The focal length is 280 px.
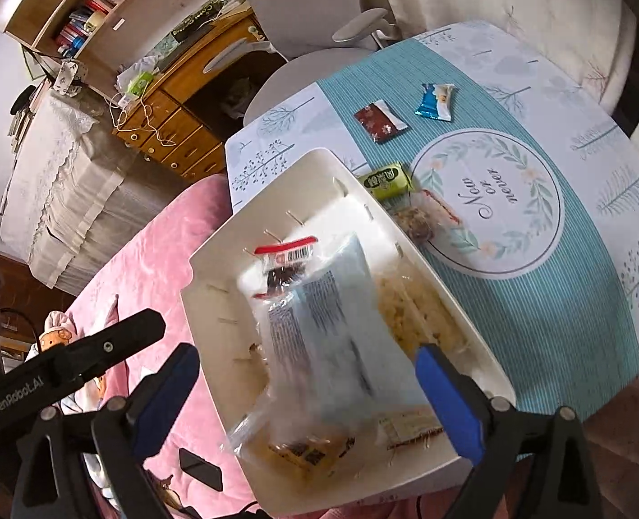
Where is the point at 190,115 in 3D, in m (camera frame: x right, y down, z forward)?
(-0.601, -0.690, 1.081)

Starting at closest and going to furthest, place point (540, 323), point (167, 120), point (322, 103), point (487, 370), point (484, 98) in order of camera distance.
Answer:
1. point (487, 370)
2. point (540, 323)
3. point (484, 98)
4. point (322, 103)
5. point (167, 120)

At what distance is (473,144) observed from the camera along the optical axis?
29.8 cm

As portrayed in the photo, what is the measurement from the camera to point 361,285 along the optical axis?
8.58 inches

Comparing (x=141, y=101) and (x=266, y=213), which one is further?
(x=141, y=101)

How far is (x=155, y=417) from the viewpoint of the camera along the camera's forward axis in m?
0.069

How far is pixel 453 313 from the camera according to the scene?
202mm

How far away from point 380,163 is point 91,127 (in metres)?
1.462

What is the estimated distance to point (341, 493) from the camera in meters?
0.180

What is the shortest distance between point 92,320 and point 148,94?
3.355ft

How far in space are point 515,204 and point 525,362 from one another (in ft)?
0.571

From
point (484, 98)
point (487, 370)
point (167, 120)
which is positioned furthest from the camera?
point (167, 120)

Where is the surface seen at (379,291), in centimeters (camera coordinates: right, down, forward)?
(5.5, 2.9, 24.9)

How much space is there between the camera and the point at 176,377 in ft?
0.288

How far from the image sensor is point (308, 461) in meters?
0.212

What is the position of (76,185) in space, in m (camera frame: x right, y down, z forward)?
(-1.263, -0.406, 0.995)

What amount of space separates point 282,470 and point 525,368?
0.261 metres

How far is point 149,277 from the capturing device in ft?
2.361

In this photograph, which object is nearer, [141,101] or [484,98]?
[484,98]

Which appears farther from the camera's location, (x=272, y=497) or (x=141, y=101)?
(x=141, y=101)

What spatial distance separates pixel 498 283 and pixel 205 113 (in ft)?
4.775

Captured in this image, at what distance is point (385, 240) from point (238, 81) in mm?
1639

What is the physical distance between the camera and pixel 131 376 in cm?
66.4
